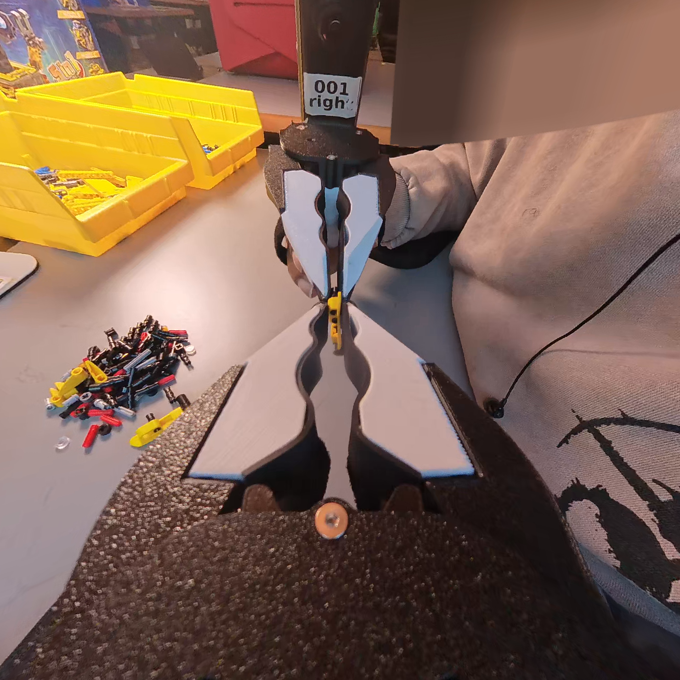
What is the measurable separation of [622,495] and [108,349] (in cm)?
37.3

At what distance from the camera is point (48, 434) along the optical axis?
208mm

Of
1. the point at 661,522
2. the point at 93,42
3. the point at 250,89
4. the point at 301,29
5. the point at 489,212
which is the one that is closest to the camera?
the point at 661,522

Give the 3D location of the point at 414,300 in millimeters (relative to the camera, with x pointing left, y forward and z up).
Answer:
(-88, 337, 47)

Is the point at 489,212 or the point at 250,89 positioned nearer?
the point at 489,212

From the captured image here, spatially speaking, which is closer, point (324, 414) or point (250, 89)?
point (324, 414)

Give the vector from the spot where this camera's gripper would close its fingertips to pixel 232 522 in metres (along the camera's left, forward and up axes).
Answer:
(0.019, -0.101, -0.047)

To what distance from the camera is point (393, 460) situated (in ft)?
0.219

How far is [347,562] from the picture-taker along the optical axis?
0.047 meters

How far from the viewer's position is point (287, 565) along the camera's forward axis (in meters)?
0.046

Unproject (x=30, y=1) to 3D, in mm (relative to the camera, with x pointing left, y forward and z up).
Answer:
(459, 423, 503)

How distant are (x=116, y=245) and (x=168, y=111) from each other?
40.8 cm

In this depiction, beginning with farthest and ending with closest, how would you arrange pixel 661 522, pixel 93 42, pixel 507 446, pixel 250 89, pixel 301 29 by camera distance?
1. pixel 250 89
2. pixel 93 42
3. pixel 301 29
4. pixel 661 522
5. pixel 507 446

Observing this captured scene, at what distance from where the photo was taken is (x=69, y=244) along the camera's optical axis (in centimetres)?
33.5

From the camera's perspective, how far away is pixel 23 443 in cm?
20.3

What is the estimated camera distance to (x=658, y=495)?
0.443ft

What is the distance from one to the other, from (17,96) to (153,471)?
674 mm

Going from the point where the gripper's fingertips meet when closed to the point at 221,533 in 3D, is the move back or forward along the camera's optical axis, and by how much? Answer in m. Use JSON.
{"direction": "back", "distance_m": 0.103}

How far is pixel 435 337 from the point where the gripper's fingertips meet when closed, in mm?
180

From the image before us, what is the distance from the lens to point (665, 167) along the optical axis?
0.457ft

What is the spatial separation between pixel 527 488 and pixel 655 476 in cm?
13.7

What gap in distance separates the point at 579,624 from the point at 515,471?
27 mm

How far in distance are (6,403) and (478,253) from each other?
1.393ft

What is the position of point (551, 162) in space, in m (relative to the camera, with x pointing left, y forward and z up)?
(-0.159, 0.214, 0.134)

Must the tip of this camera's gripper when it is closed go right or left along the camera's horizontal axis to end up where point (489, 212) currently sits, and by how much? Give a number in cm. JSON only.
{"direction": "right", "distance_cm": 14.7}

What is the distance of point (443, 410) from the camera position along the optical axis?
8.0 cm

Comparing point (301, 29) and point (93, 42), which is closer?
point (301, 29)
